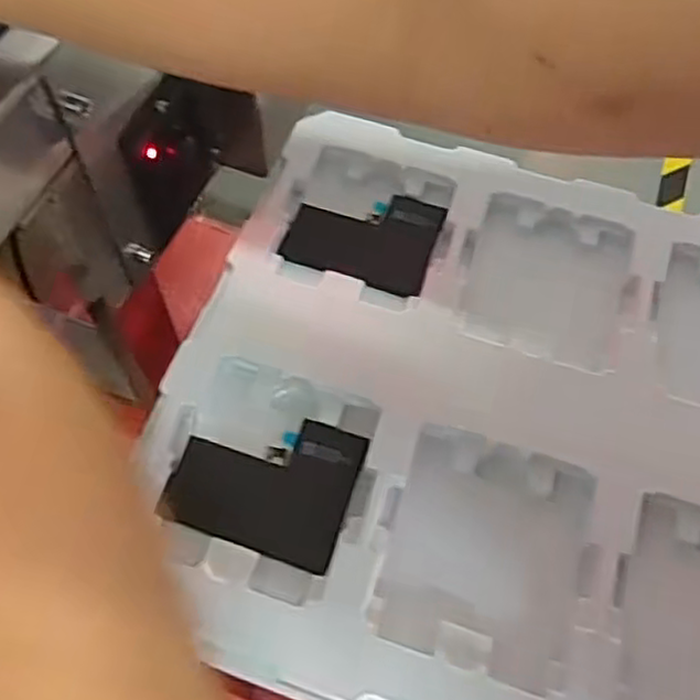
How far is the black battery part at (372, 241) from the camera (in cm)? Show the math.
Endpoints: (295, 213), (432, 257)
Real span ≈ 7.8 cm
Span in the image = √((432 − 295)² + (257 − 213)²) = 144 px
Focal length ≈ 740 px
Distance = focal length × real span / span in the image = 740 × 7.8 / 144 = 40.1 cm
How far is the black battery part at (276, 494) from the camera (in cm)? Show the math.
Endpoints: (174, 464), (344, 525)
Real span ≈ 8.0 cm
Span in the image = √((344 − 174)² + (525 − 464)²) = 181 px
Distance = focal length × real span / span in the image = 740 × 8.0 / 181 = 32.7 cm
